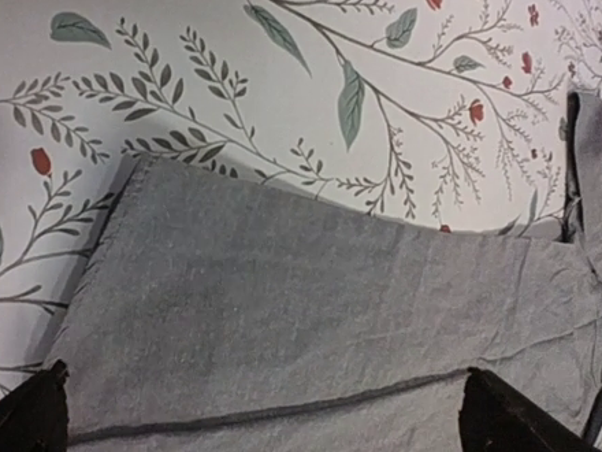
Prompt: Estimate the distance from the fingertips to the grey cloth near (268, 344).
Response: approx 111 millimeters

